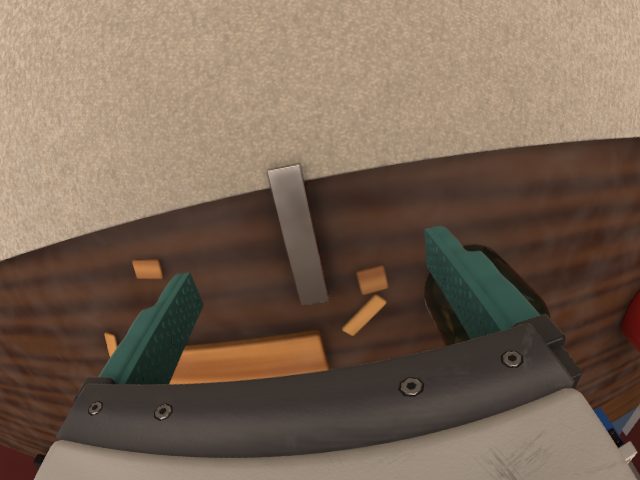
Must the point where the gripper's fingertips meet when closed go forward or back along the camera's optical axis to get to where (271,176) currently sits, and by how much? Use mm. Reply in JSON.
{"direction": "forward", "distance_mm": 34}

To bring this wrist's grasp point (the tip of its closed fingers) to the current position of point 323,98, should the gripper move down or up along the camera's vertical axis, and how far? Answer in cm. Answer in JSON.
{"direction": "up", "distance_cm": 9.2}

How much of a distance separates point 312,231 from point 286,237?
0.016 meters

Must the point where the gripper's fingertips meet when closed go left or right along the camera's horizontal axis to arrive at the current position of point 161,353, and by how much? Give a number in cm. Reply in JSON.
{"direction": "left", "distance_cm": 5.4}

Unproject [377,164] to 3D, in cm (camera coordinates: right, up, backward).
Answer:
(3.3, 4.4, -18.8)

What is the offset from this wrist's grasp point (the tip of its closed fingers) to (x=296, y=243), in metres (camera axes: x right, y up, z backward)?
(-0.009, 0.012, -0.051)

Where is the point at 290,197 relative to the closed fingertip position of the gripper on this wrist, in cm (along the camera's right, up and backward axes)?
(-1.1, 3.9, -3.9)

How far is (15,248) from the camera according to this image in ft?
0.668

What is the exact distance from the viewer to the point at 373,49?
0.527ft

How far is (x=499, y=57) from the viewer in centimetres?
16.0

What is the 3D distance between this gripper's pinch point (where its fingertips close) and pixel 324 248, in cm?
7.0

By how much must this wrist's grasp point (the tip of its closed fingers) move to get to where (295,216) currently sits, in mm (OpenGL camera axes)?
(-9, 28, -44)

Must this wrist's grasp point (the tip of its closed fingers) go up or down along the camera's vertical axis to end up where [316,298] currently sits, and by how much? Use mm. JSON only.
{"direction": "down", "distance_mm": 25}

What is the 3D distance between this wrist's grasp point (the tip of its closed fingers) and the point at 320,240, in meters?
0.069

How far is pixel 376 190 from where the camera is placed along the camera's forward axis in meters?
0.206

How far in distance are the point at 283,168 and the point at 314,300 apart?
91mm

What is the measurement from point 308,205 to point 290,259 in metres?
0.037

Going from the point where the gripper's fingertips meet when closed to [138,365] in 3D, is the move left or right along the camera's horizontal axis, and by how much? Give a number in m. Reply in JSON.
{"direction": "left", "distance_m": 0.055}

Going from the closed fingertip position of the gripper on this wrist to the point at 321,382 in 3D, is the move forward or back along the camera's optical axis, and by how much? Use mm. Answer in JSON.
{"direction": "back", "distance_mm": 91}

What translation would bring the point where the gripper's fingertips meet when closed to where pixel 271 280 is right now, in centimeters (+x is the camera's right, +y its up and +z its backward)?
(-2.8, -1.5, -7.9)
